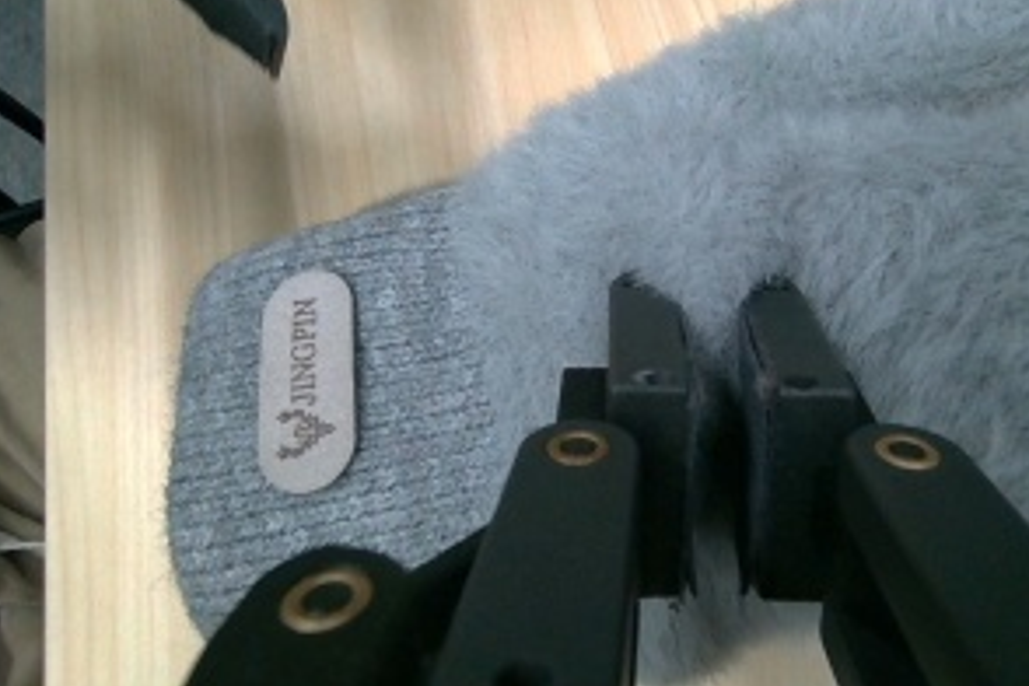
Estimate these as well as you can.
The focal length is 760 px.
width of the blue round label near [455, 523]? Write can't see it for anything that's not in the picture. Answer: can't see it
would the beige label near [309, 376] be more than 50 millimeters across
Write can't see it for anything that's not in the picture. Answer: Nope.
